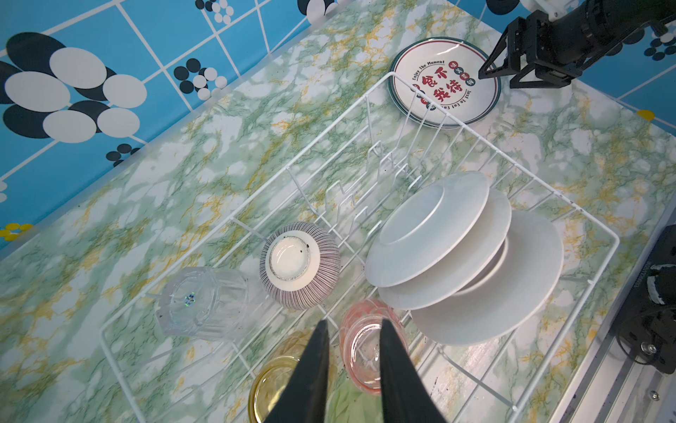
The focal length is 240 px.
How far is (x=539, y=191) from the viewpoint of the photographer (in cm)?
39.7

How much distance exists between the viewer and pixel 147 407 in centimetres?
31.1

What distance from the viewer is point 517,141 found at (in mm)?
429

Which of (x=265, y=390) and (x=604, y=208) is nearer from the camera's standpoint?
(x=265, y=390)

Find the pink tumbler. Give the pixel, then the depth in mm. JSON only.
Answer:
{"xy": [360, 348], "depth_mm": 227}

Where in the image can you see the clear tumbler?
[205, 304]

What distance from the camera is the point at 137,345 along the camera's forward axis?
335mm

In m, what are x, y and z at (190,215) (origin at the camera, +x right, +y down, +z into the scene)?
(-0.273, 0.030, 0.397)

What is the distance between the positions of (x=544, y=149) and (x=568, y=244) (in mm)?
158

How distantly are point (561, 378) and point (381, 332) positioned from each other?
388mm

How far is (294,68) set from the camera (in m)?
0.500

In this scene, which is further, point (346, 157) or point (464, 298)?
point (346, 157)

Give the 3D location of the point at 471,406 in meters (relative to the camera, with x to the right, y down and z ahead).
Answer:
(0.152, 0.252, 0.303)

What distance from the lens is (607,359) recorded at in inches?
12.48

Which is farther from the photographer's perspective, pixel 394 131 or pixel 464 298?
pixel 394 131

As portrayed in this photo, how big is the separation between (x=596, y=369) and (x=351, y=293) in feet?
1.101

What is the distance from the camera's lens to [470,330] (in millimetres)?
213

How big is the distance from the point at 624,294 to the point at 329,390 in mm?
437

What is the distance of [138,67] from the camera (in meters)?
0.393
